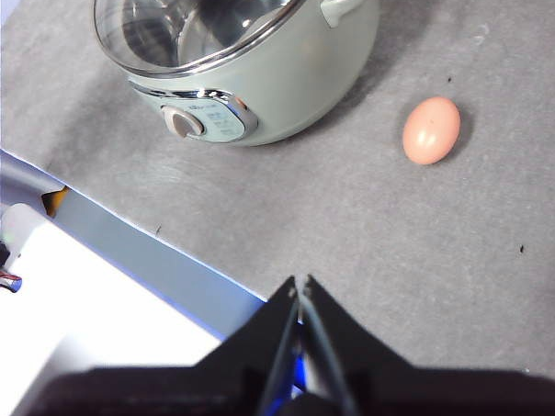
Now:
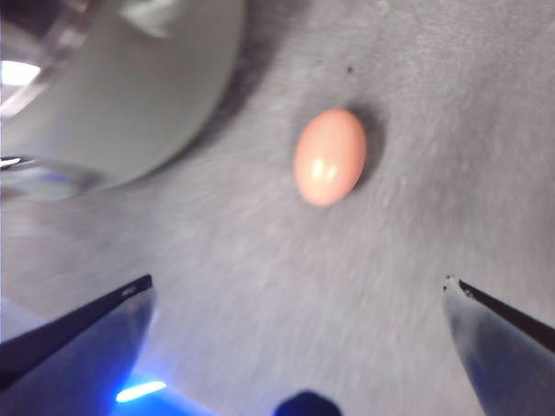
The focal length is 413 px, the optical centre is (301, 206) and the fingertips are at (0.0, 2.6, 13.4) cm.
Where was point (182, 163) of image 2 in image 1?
[308, 137]
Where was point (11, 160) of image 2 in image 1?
[212, 92]
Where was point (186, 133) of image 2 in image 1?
[322, 109]
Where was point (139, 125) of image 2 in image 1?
[300, 88]
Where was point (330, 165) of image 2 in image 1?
[431, 135]
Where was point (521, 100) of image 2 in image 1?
out of view
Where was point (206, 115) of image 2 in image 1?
[338, 99]
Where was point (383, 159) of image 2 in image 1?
[471, 141]
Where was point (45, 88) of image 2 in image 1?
[256, 44]
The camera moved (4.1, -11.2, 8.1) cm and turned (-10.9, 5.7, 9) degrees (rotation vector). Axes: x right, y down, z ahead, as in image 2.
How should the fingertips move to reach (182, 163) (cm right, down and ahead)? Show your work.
Same point in image 1: (308, 137)
Lens distortion: small
Corrected for the turn = (308, 137) rotated by (10.9, -5.7, -9) degrees = (248, 55)
Disparity in y = 55 - 163 = -108 px
Pixels from centre = 55 - 206 = -151 px
Depth = (focal length * move down - pixels from centre * move ahead) / disparity = (413 * (-11.2) - (-151) * 8.1) / (-108) = (-4625.6 - (-1223.1)) / (-108) = -3402.5 / (-108) = 31.5 cm
Right of the camera = (x - centre x) * depth / focal length = (182 - 301) * 31.5 / 413 = -9.1 cm
Down from the camera = (y - centre y) * depth / focal length = (163 - 206) * 31.5 / 413 = -3.3 cm
From the fingertips = (right, down, depth) - fingertips = (-9.1, -3.3, 31.5) - (0.0, 2.6, 13.4) = (-9.1, -5.9, 18.1) cm
Is that point where the fingertips would close? no
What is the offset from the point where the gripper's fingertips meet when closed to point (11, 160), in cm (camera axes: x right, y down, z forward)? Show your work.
Same point in image 1: (212, 92)
Lens distortion: small
Corrected for the turn = (212, 92) rotated by (10.9, -5.7, -9) degrees = (134, 18)
Disparity in y = 18 - 160 = -142 px
Pixels from centre = 18 - 206 = -188 px
Depth = (focal length * move down - pixels from centre * move ahead) / disparity = (413 * (-11.2) - (-188) * 8.1) / (-142) = (-4625.6 - (-1522.8)) / (-142) = -3102.8 / (-142) = 21.9 cm
Right of the camera = (x - centre x) * depth / focal length = (11 - 301) * 21.9 / 413 = -15.4 cm
Down from the camera = (y - centre y) * depth / focal length = (160 - 206) * 21.9 / 413 = -2.4 cm
From the fingertips = (right, down, depth) - fingertips = (-15.4, -2.4, 21.9) - (0.0, 2.6, 13.4) = (-15.4, -5.0, 8.5) cm
Is that point where the fingertips would close? no
